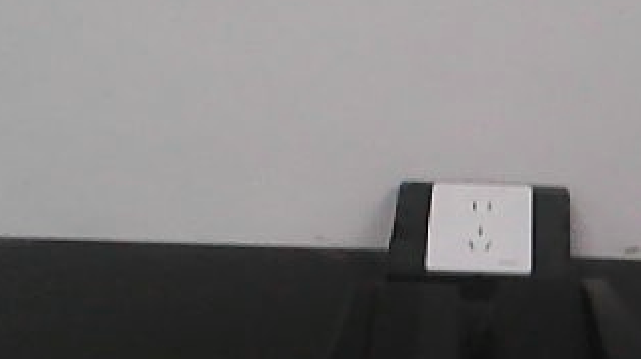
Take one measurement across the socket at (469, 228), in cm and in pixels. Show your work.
Physical size ~ 8.5 cm
Opposite edges: (429, 227), (533, 230)
Size in the image = sqrt((533 - 429)**2 + (230 - 227)**2) = 104 px
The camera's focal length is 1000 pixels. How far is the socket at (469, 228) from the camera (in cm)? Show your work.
Distance from the camera = focal length * physical size / size in the image = 1000 * 8.5 / 104 = 81.7 cm
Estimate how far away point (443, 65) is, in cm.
84.2
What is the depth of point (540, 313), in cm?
10.9
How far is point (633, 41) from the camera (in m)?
0.83
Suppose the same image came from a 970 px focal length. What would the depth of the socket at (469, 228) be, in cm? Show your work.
Distance from the camera = focal length * physical size / size in the image = 970 * 8.5 / 104 = 79.3 cm
